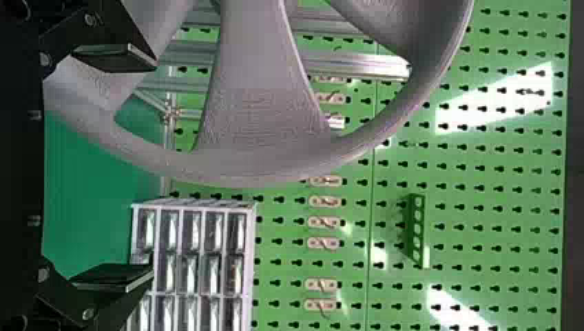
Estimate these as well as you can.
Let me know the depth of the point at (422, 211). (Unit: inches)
26.4 inches.

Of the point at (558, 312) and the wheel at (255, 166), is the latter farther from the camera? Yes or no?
No.

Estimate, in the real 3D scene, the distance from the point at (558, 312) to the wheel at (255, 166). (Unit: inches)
38.3 inches.

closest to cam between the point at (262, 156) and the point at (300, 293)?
The point at (262, 156).

